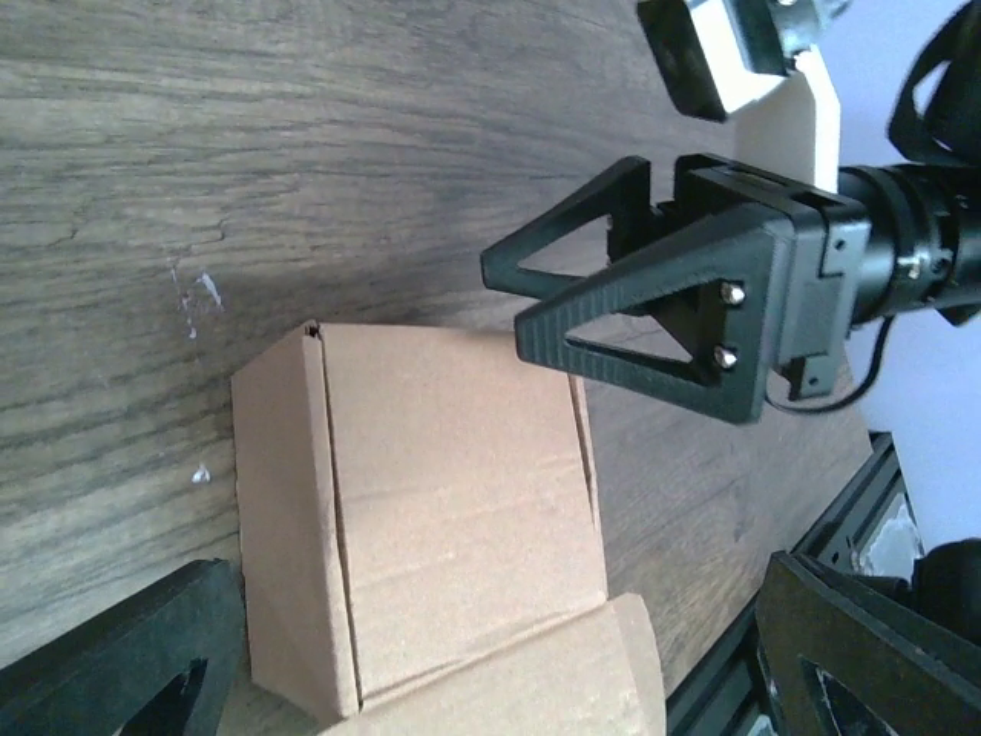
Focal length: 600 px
Looking across the image horizontally, which side of the box near <420, 512> are the gripper fingers on?
1) right
2) left
Answer: 1
Judging by the picture, is the gripper right of the white fleck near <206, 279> or left of it?
1) left
2) right
Answer: 2
Would a 0.04 m forward shift leave the gripper's fingertips short of the box near <420, 512>?
1) No
2) Yes
Answer: 2
The white fleck won't move. To reach it, does the box near <420, 512> go up or down in the image?
1) up
2) down
Answer: 1
